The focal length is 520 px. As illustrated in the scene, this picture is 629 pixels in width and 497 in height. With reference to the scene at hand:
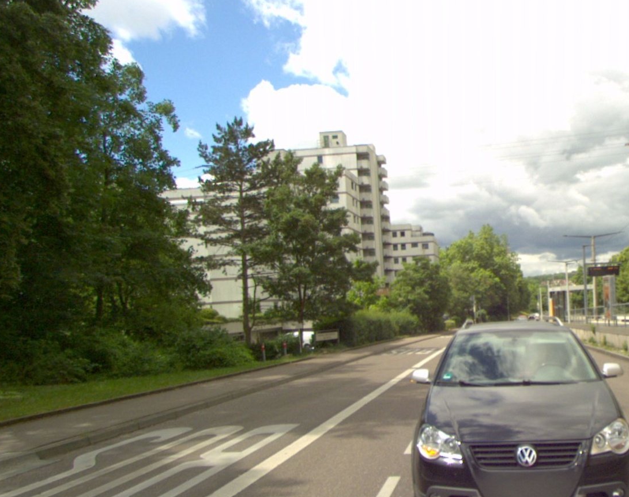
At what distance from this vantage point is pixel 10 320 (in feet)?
64.3

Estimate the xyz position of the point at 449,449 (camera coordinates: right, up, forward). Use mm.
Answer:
(873, -1319, 3267)

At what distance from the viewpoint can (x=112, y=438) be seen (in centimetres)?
870

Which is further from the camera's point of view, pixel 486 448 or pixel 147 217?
pixel 147 217

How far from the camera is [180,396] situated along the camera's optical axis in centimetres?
1313

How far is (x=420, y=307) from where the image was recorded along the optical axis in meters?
48.4

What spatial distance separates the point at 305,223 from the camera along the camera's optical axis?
81.2 ft

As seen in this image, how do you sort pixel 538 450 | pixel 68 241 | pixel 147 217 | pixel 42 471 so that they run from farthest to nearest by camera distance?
1. pixel 147 217
2. pixel 68 241
3. pixel 42 471
4. pixel 538 450

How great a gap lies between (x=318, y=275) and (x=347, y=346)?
438 cm

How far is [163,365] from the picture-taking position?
824 inches

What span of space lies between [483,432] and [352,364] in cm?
1768

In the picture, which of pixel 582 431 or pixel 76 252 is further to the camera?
pixel 76 252

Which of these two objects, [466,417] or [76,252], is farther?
[76,252]

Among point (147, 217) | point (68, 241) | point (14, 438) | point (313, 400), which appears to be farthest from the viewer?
point (147, 217)

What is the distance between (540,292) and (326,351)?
145ft

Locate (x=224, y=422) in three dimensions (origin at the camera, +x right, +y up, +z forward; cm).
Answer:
(-144, -306, 985)

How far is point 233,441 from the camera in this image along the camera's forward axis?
26.5ft

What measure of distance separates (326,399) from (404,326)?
107 feet

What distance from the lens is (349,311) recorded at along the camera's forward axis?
2832 cm

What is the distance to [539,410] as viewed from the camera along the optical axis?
3.54m

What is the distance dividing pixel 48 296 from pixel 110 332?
2.82 meters

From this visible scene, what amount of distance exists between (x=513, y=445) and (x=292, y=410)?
7663 mm

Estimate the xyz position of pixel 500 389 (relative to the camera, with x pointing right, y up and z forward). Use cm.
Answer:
(192, -145, 512)
